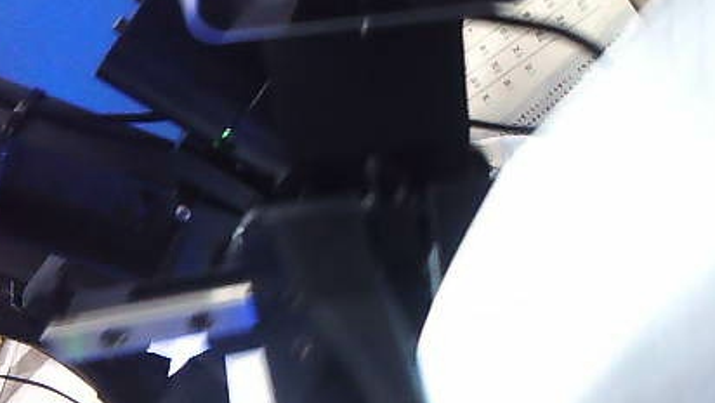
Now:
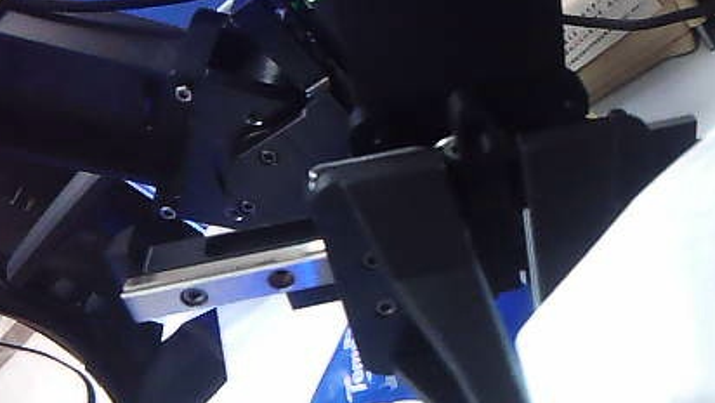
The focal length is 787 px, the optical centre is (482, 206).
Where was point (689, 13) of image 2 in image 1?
hidden
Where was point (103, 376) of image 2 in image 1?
out of view
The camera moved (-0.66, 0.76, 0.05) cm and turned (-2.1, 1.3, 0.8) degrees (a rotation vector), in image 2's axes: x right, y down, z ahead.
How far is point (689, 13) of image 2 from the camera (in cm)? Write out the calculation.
Match in image 1: hidden, so can't triangulate
Depth ≈ 37.3 cm
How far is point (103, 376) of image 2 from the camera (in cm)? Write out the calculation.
Match in image 1: out of view, so can't triangulate
Depth ≈ 116.7 cm
